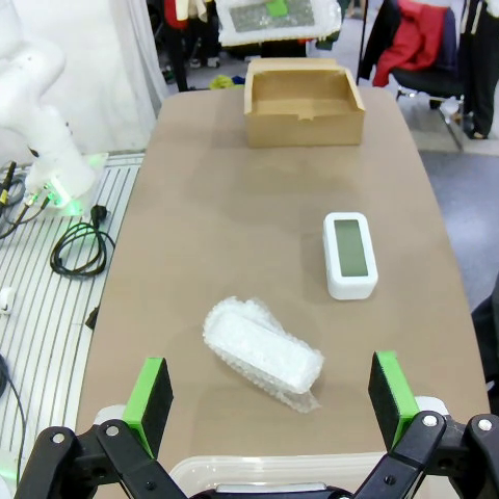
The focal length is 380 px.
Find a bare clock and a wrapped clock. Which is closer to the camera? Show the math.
Bare clock: at (349, 256), depth ≈ 55.8 cm
Wrapped clock: at (262, 353), depth ≈ 44.2 cm
Comparison: 44.2 < 55.8
Closer to the camera: wrapped clock
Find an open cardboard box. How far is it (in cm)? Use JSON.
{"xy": [304, 103], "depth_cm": 87.0}
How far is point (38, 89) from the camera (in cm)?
64.8
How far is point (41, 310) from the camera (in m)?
0.730
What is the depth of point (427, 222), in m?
0.647
